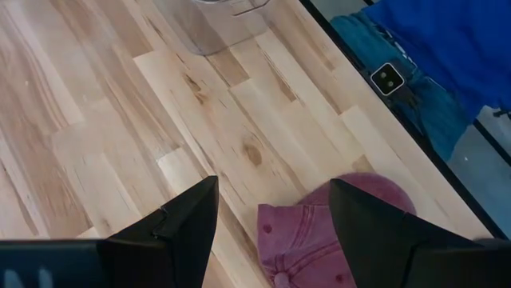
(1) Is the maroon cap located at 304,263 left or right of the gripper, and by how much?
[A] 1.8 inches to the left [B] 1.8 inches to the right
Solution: B
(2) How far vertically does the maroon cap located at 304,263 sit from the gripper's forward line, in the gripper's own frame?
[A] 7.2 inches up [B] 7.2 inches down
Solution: B
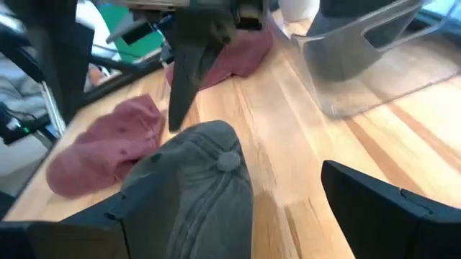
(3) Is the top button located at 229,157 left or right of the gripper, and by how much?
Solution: 0.6 inches to the left
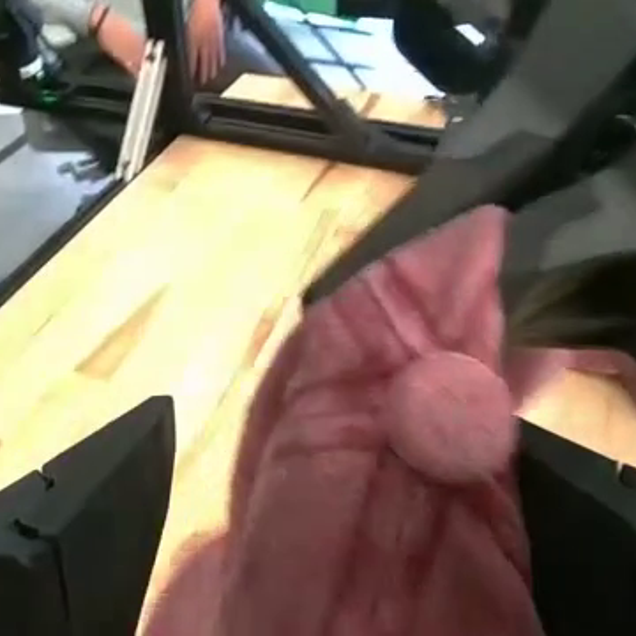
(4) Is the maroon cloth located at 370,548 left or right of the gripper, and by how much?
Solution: 0.1 inches to the right
